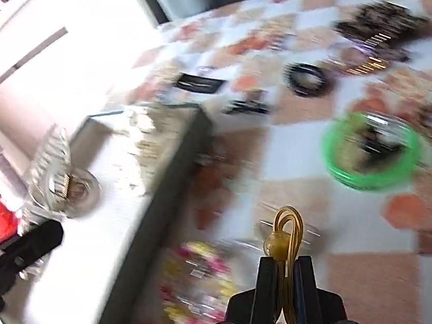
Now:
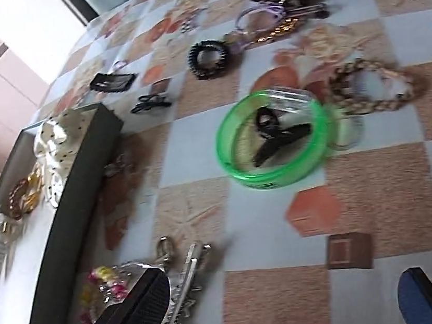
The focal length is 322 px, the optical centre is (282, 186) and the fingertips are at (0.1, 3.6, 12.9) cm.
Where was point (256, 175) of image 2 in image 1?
[359, 179]
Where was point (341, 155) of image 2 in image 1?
[424, 171]
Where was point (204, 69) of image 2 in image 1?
[303, 87]
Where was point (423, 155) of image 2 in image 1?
out of view
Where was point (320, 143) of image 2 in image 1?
[409, 160]
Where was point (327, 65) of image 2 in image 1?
[410, 101]
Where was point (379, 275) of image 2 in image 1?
out of view
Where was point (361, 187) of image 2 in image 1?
out of view
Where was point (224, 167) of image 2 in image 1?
[330, 170]
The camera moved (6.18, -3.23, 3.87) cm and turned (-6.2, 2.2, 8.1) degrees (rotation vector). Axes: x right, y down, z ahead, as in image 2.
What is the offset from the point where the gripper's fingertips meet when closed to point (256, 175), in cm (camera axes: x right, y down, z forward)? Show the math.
Same point in image 1: (359, 179)
Lens distortion: small
Corrected for the turn = (359, 179) rotated by (6.2, -2.2, -8.1) degrees = (343, 134)
Parallax in x = 343 − 256 = 87 px
Pixels from centre = 343 − 282 = 61 px
Depth = (focal length × move right − pixels from centre × move ahead) ÷ parallax = (322 × 6.18 − 61 × 3.87) ÷ 87 = (1989.96 − 236.07) ÷ 87 = 1753.89 ÷ 87 = 20.2 cm
Right of the camera = (x − centre x) × depth ÷ focal length = (256 − 282) × 20.2 ÷ 322 = -1.6 cm
Down from the camera = (y − centre y) × depth ÷ focal length = (175 − 186) × 20.2 ÷ 322 = -0.7 cm
Offset = (right, down, depth) − fingertips = (-1.6, -0.7, 20.2) − (0.1, 3.6, 12.9) = (-1.7, -4.3, 7.3) cm
Between the fingers? no
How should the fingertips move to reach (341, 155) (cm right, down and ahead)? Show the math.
Same point in image 1: (424, 171)
Lens distortion: too large to triangulate
Depth ≈ 19.4 cm
Right of the camera = (x − centre x) × depth ÷ focal length = (341 − 282) × 19.4 ÷ 322 = 3.6 cm
Down from the camera = (y − centre y) × depth ÷ focal length = (155 − 186) × 19.4 ÷ 322 = -1.9 cm
Offset = (right, down, depth) − fingertips = (3.6, -1.9, 19.4) − (0.1, 3.6, 12.9) = (3.5, -5.5, 6.5) cm
Between the fingers? no
